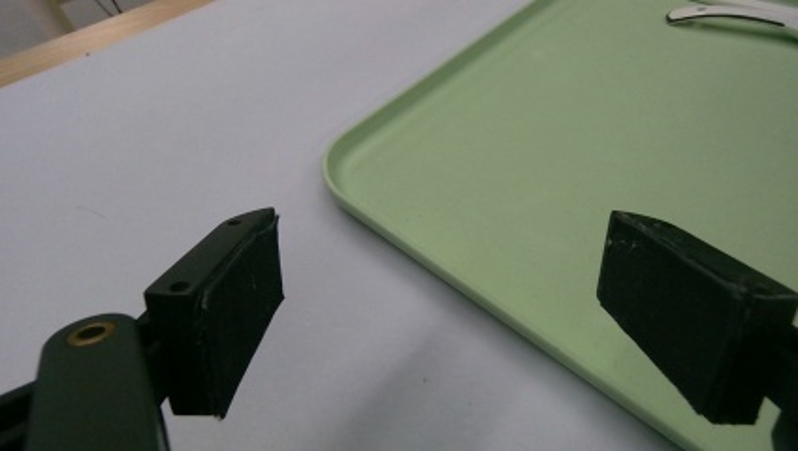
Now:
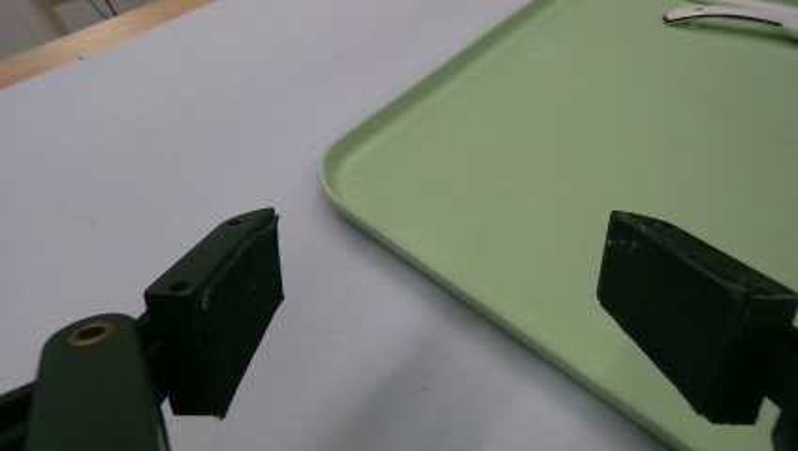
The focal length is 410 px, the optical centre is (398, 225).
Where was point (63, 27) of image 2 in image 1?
[68, 24]
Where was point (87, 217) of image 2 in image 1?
[93, 210]
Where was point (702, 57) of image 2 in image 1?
[705, 57]
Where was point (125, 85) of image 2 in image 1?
[130, 81]
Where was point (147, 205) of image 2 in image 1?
[152, 199]
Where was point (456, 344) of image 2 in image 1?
[458, 338]
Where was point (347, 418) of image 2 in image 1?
[349, 409]
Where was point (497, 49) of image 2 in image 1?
[500, 48]
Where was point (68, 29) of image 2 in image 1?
[73, 26]
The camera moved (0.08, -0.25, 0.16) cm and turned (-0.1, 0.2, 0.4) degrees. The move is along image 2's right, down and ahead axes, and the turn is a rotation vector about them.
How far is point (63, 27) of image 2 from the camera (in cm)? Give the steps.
Match in image 1: (68, 24)
Lens distortion: small
With the camera's turn undone = (68, 24) rotated by (0.1, -0.2, -0.4) degrees = (64, 25)
Shift in y = 25 − 27 = -2 px, too small to triangulate
Depth by eye ≈ 105.2 cm
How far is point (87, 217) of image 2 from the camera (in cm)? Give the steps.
Match in image 1: (93, 210)
Lens distortion: small
With the camera's turn undone = (93, 210) rotated by (0.1, -0.2, -0.4) degrees = (91, 211)
Shift in y = 211 − 217 = -6 px, too small to triangulate
Depth by eye ≈ 21.1 cm
